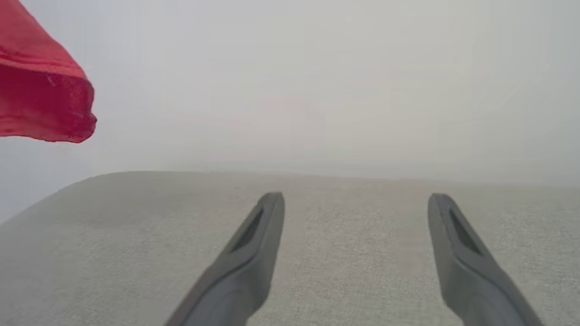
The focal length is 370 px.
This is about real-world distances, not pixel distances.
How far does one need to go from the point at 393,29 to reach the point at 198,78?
0.383 meters

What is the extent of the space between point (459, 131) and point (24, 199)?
1.096 meters

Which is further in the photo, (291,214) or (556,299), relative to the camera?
(291,214)

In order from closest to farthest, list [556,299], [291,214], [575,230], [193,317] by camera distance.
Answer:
[193,317] → [556,299] → [575,230] → [291,214]

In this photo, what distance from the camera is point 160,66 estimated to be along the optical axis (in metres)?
0.752

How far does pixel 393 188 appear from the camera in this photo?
0.434 m

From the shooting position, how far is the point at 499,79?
0.506 metres

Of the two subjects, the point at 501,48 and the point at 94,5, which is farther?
the point at 94,5

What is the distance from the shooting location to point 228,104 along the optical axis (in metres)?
0.731

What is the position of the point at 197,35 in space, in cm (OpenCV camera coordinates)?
(-16.4, -22.9, 68.4)

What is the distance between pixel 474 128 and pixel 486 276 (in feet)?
1.812

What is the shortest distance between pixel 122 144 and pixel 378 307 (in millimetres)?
765

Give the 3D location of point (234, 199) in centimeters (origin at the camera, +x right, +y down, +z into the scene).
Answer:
(-6.8, 4.6, 49.2)

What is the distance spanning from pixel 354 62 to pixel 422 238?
0.344m

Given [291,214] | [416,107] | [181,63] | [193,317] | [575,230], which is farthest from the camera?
[181,63]

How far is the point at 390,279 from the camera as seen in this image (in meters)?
0.302

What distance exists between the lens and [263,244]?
0.093m

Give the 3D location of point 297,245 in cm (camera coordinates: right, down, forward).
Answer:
(0.8, 8.0, 36.9)

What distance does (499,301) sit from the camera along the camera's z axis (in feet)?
0.221

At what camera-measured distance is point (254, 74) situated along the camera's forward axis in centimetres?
67.5

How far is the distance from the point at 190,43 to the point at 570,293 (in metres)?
0.672

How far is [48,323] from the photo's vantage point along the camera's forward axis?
0.363 meters

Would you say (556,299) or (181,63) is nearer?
(556,299)
